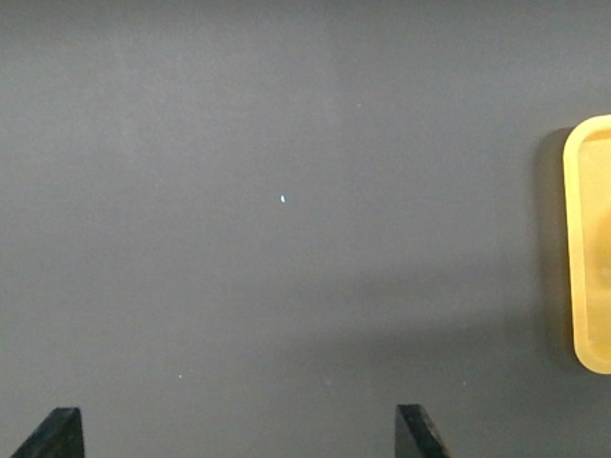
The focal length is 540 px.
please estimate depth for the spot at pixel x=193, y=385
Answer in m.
0.570 metres
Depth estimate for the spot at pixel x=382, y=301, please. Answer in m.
0.572 metres
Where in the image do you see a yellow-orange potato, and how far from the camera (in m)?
Can't see any yellow-orange potato
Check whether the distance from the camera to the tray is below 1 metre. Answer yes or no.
Yes
